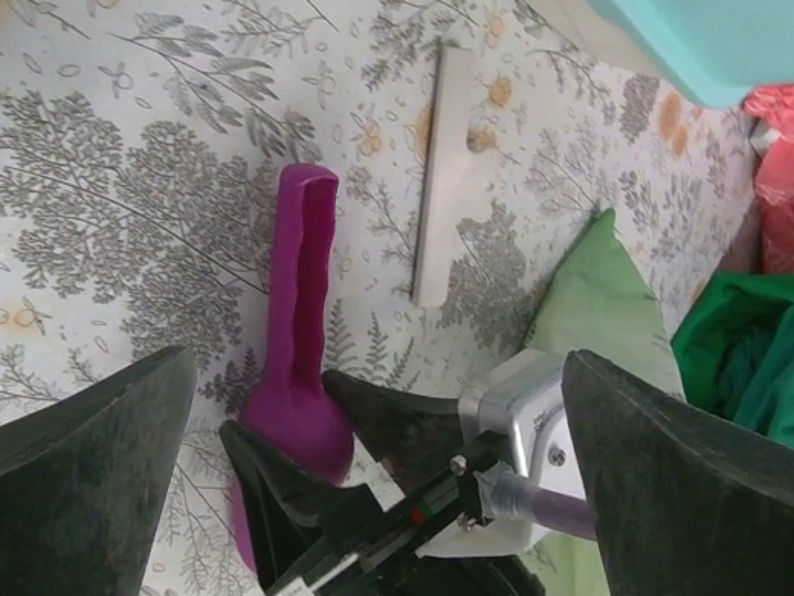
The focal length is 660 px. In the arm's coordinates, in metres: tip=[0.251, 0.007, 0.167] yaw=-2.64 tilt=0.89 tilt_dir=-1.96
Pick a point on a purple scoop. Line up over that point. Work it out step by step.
Purple scoop: pixel (292, 413)
Where the gripper would land: (102, 213)
Offset right in the image ≈ 0.061 m
Offset up in the image ≈ -0.103 m
Image right, in the arm's axes = (cos(yaw), sin(yaw)) = (cos(-2.64), sin(-2.64)) = (-0.877, -0.481)
Image up, in the arm's axes = (-sin(yaw), cos(yaw)) = (0.481, -0.877)
Move = offset right × image right + offset up × image up = 0.061 × (-0.877, -0.481) + (-0.103) × (0.481, -0.877) = (-0.103, 0.061) m
New position = tip + move = (0.251, 0.007) + (-0.103, 0.061) = (0.148, 0.068) m
Length of the move = √((-0.103)² + 0.061²) = 0.120 m
Lined up before moving (within 0.02 m)? 0.120 ≥ 0.02, so no
